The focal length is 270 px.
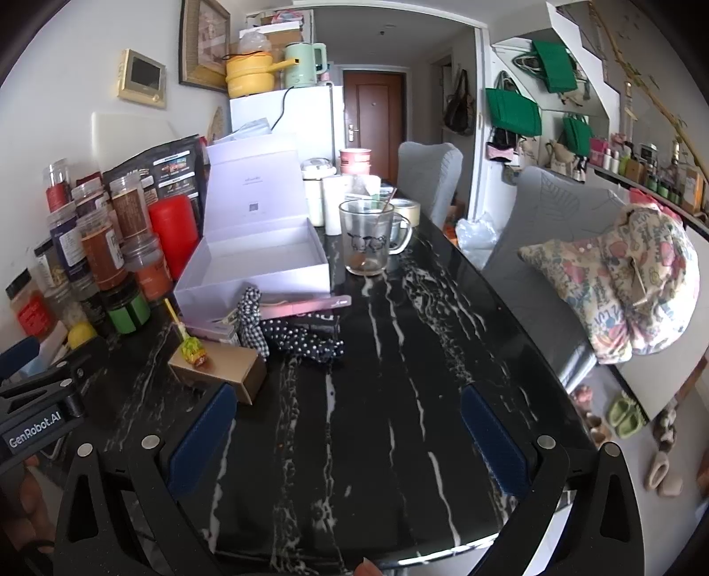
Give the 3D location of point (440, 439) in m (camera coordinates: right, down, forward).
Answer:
(0.082, 0.123, 0.213)

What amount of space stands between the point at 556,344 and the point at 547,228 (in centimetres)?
25.4

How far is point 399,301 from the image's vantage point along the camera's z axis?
386 mm

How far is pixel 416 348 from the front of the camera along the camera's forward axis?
0.310m

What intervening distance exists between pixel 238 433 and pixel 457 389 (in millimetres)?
222

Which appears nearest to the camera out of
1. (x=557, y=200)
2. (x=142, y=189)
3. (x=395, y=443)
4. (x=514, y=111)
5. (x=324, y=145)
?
(x=395, y=443)

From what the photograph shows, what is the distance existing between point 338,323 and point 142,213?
0.369 m

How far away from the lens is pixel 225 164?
0.562 meters

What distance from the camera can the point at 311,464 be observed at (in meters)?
0.199

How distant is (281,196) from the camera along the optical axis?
540 millimetres

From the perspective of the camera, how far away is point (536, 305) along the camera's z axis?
0.458 m

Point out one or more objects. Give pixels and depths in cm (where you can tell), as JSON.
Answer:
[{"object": "green lollipop", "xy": [193, 348], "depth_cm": 22.7}, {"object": "glass mug", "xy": [368, 239]}, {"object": "pink flat case", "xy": [306, 305], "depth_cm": 33.0}, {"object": "gold box", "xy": [222, 370], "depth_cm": 23.7}, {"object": "open white box", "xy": [257, 261], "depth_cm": 49.9}, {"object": "black marble table", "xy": [377, 377], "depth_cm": 27.7}]

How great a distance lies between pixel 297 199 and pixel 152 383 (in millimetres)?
443

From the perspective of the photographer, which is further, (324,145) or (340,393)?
(324,145)

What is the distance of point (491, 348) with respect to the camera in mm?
301

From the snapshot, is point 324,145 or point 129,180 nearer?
point 129,180

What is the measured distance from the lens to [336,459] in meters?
0.204

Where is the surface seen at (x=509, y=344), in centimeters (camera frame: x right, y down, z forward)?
(20.6, 5.4, 30.4)
